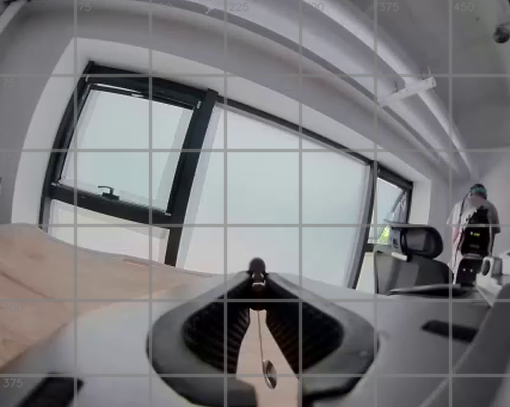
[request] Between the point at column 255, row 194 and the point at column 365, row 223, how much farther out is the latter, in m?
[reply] approximately 0.32 m
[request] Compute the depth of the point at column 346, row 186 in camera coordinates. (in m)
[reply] approximately 1.62 m
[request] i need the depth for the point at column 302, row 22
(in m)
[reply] approximately 0.62 m
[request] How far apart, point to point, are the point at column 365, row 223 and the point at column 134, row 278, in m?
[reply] approximately 1.88 m
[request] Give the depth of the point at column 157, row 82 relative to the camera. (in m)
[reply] approximately 0.97 m
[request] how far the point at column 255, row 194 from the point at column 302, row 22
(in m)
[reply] approximately 1.11 m
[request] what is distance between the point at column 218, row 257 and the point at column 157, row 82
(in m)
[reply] approximately 1.29 m
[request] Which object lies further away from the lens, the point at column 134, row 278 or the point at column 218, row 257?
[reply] the point at column 218, row 257
